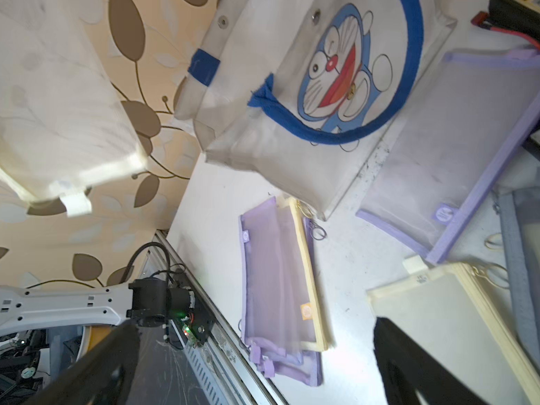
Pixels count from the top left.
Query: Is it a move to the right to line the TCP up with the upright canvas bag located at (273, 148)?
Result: yep
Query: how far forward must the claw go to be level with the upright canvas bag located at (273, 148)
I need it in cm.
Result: around 21.0 centimeters
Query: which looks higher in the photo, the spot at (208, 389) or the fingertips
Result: the fingertips
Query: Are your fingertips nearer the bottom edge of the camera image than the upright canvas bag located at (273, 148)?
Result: yep
